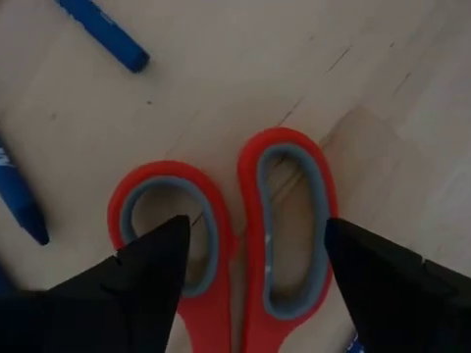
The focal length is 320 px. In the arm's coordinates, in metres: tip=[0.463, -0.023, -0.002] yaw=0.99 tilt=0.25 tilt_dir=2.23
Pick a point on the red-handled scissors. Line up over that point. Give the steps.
Red-handled scissors: pixel (254, 245)
Going straight down, the gripper lands at: (264, 234)
Gap right in the image ≈ -0.004 m
Gap up in the image ≈ -0.004 m
Image right, in the arm's axes = (cos(yaw), sin(yaw)) = (cos(0.99), sin(0.99)) = (0.549, 0.836)
Image up, in the arm's axes = (-sin(yaw), cos(yaw)) = (-0.836, 0.549)
Move = gap right · image right + gap up · image up = -0.004 · (0.549, 0.836) + (-0.004) · (-0.836, 0.549) = (0.001, -0.006) m
New position = tip + move = (0.463, -0.023) + (0.001, -0.006) = (0.464, -0.029) m
Length of the move = √(0.001² + (-0.006)²) = 0.006 m
Lined up already (within 0.02 m)? 0.006 < 0.02, so yes
